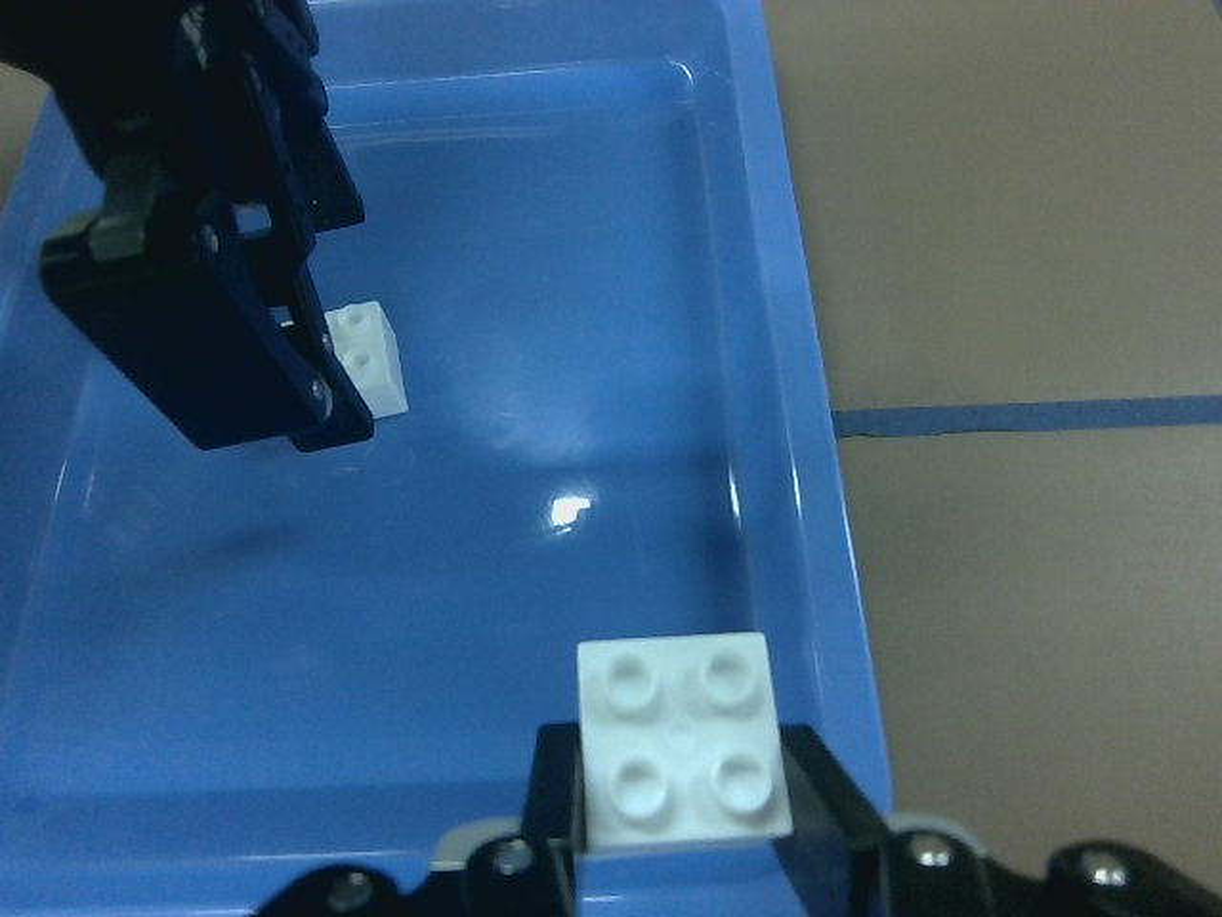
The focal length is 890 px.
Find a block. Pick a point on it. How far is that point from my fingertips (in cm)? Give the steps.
Where the fingertips would meet: at (680, 780), depth ≈ 16.0 cm
Block: at (680, 740), depth ≈ 14.1 cm
Forward = object depth - fingertip depth = 14.1 - 16.0 = -1.9 cm
Right of the fingertips ≈ -0.1 cm
Down from the fingertips ≈ -1.3 cm
Straight-line distance = sqrt(forward^2 + right^2 + down^2) = sqrt((-1.9)^2 + (-0.1)^2 + (-1.3)^2) = 2.3 cm
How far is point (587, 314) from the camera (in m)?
0.301
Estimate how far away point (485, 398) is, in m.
0.289
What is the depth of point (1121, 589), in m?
0.250
